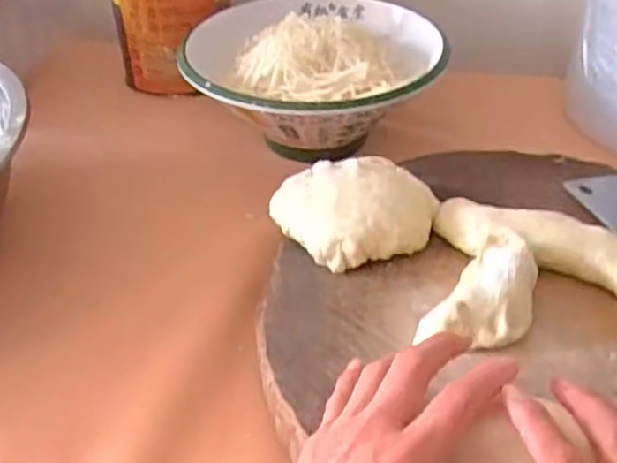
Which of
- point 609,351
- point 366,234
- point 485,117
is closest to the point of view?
point 609,351

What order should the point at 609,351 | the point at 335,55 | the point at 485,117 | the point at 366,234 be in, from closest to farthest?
the point at 609,351, the point at 366,234, the point at 335,55, the point at 485,117

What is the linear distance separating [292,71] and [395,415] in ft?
1.14

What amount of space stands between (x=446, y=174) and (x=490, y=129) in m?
0.16

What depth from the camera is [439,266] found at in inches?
18.03

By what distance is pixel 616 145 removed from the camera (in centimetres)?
61.2

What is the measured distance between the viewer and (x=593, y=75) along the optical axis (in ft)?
2.04

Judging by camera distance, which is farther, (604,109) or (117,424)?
(604,109)

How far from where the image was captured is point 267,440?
40.0cm

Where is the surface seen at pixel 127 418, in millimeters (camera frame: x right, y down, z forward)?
(-110, 113, 409)

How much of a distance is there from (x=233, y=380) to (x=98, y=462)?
9.3cm

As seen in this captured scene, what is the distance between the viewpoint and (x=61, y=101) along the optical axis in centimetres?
67.5

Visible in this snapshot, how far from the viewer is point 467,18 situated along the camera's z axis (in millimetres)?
867

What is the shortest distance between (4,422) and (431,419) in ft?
0.88

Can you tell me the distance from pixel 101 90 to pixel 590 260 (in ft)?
1.74

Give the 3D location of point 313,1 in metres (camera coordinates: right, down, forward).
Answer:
(0.006, -0.241, 0.704)

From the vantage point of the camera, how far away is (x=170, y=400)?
42.0cm

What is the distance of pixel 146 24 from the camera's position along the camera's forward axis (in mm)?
693

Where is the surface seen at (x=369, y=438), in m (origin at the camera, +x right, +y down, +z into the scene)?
(0.028, 0.094, 0.304)

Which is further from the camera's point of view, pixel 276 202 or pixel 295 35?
pixel 295 35

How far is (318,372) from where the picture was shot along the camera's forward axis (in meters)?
0.39

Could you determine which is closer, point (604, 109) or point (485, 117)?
point (604, 109)

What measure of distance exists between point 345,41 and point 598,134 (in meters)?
0.25
